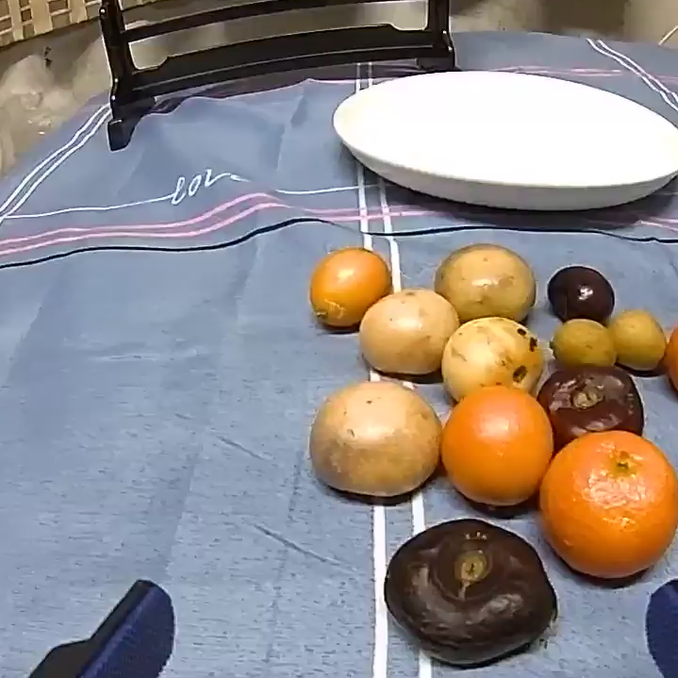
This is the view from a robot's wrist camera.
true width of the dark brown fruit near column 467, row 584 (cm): 4
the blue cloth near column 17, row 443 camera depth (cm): 22
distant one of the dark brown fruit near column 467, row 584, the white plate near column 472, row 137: white plate
